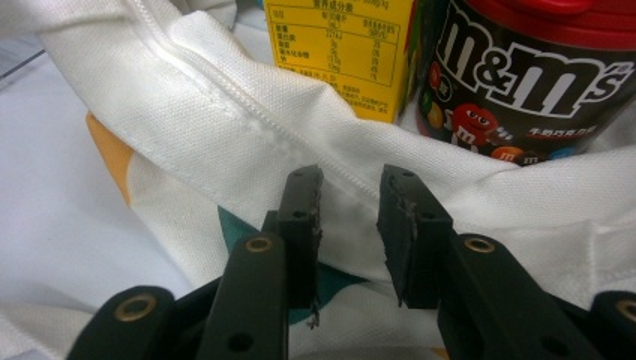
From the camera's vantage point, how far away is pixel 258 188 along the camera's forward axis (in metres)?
0.103

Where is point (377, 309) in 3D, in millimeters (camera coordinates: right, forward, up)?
(18, 98, -39)

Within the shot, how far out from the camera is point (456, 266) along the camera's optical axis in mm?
61

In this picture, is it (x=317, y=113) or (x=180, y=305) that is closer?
(x=180, y=305)

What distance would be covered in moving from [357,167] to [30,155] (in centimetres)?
14.8

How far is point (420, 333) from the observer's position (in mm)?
87

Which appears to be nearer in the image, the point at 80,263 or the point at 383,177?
the point at 383,177

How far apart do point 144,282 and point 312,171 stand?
72mm

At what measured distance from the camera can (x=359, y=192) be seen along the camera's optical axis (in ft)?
0.337

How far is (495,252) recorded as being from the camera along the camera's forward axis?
61mm

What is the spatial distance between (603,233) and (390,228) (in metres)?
0.070

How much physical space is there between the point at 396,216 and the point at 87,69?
99 millimetres

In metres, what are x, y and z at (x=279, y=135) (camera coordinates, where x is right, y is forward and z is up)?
(-0.011, 0.098, 0.013)

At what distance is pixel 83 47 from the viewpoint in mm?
96

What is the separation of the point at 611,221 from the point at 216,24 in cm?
13.6

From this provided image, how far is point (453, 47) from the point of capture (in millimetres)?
97

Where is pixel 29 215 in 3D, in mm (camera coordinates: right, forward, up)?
(-114, 128, -14)

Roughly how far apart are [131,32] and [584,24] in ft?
0.396

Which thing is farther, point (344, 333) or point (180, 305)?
point (344, 333)

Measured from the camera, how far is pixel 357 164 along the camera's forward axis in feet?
0.347

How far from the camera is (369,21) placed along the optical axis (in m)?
0.095

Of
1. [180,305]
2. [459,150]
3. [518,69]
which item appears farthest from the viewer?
[459,150]

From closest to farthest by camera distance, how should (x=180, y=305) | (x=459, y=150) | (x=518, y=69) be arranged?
(x=180, y=305)
(x=518, y=69)
(x=459, y=150)
